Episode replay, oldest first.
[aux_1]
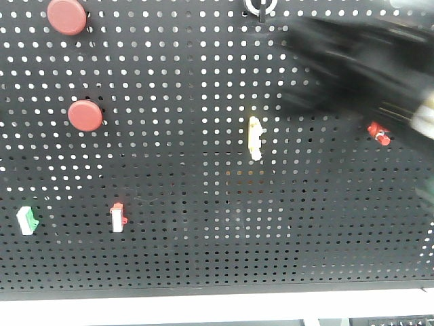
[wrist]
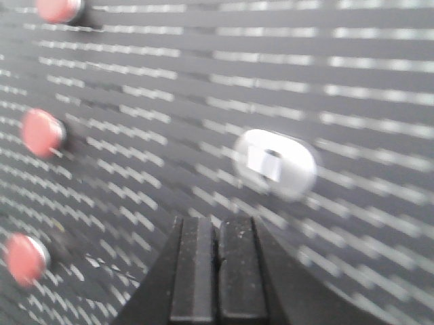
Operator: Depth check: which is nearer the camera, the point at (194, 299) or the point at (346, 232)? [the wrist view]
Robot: the point at (194, 299)
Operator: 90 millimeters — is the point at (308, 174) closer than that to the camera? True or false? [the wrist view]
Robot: false
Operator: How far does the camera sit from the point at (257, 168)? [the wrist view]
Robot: 218 millimeters
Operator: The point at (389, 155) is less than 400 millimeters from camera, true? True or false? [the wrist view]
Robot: true
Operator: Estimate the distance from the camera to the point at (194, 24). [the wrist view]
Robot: 244 millimeters
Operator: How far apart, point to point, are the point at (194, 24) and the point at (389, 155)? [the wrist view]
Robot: 157 millimeters
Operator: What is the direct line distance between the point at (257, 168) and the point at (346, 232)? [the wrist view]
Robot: 65 millimeters
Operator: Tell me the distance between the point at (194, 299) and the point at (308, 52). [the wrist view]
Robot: 173 millimeters
